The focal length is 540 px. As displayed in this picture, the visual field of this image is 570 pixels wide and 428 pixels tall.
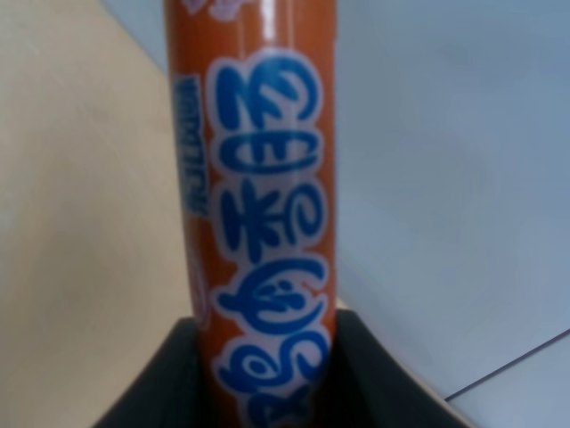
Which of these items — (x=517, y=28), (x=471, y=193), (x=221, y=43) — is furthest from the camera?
(x=471, y=193)

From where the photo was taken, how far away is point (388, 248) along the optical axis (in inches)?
18.34

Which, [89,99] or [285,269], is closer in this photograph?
[285,269]

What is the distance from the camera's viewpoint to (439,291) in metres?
0.46

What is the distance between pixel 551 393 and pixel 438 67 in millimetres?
276

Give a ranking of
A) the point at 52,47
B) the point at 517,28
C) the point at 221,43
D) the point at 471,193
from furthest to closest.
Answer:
the point at 52,47
the point at 471,193
the point at 517,28
the point at 221,43

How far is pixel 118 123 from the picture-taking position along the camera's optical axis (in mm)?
496

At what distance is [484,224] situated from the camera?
0.40 meters

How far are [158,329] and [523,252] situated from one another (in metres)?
0.27

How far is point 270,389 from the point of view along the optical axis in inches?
3.81

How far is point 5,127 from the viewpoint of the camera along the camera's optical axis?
454 millimetres

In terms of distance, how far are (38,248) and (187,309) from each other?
0.12m

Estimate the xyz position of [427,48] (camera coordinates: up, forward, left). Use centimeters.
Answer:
(11.4, 35.3, -8.8)

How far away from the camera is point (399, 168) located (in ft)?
1.36

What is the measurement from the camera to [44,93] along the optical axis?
1.554 feet

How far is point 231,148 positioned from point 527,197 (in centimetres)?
33.0

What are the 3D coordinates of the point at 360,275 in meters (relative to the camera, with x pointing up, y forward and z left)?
(-0.046, 0.501, -0.064)

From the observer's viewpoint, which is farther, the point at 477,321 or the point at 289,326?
the point at 477,321

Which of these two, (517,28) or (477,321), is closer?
(517,28)

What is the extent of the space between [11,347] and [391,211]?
0.29 meters

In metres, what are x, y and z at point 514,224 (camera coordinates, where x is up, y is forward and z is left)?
(0.001, 0.384, -0.156)

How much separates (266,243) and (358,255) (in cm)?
40.7

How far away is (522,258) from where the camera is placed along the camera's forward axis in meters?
0.39
